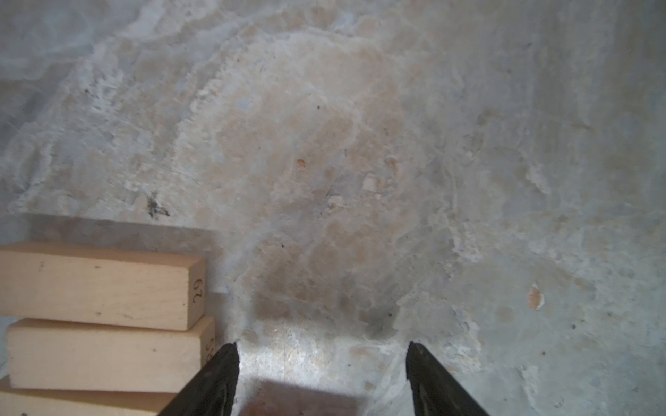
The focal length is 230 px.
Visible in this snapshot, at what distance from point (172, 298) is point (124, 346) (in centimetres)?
2.9

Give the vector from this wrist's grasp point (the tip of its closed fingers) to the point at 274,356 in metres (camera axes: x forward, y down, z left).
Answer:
(0.015, 0.008, 0.021)

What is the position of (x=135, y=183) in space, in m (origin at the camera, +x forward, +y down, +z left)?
(0.099, -0.016, 0.079)

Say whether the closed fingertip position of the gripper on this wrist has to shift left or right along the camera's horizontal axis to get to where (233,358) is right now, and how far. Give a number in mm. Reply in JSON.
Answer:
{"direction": "left", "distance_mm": 32}

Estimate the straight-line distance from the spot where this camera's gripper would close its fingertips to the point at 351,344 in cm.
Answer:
2.1

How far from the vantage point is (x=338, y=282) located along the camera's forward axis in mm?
106

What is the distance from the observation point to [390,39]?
0.094 meters

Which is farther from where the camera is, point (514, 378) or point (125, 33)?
point (514, 378)

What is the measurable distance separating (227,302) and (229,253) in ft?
0.070

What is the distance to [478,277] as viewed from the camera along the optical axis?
0.352 feet

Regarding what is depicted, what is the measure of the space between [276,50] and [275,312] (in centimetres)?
10.4

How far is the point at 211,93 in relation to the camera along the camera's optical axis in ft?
0.312

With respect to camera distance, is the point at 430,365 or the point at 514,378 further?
the point at 514,378

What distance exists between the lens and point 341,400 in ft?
0.370

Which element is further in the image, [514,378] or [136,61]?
[514,378]

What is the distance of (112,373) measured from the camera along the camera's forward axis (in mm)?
95

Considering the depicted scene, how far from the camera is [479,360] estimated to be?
0.368ft

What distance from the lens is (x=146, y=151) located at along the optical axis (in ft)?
0.318

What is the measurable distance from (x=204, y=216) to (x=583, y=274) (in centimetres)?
17.4

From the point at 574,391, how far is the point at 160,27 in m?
0.242

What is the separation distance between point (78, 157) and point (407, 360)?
155mm

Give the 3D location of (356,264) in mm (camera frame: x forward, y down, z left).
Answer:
(105, 18, -15)

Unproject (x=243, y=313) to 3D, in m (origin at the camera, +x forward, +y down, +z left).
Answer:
(0.106, 0.039, 0.036)

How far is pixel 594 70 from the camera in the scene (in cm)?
9.8

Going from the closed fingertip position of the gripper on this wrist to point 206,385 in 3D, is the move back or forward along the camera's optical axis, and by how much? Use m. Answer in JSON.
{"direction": "back", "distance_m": 0.023}
